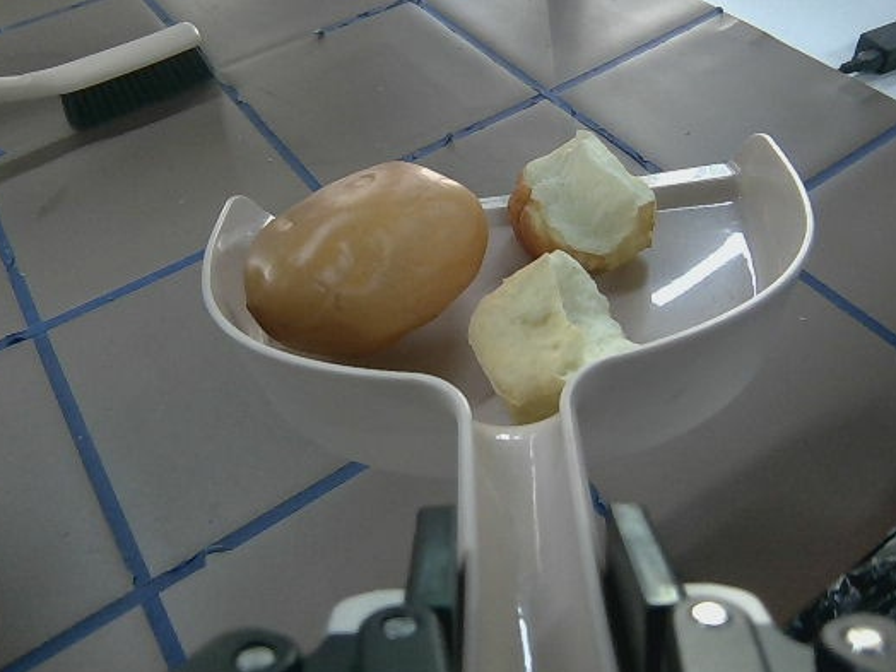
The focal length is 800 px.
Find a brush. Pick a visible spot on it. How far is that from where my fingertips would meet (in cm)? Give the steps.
Where the fingertips would meet: at (530, 558), depth ≈ 16.0 cm
Brush: at (105, 84), depth ≈ 74.9 cm
Ahead = object depth - fingertip depth = 74.9 - 16.0 = 58.9 cm
Right of the fingertips ≈ -35.8 cm
Down from the fingertips ≈ -23.4 cm
Straight-line distance = √(ahead² + right² + down²) = √(58.9² + (-35.8)² + (-23.4)²) = 72.8 cm
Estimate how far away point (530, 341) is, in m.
0.23
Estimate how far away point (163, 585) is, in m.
0.45
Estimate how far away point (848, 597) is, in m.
0.30
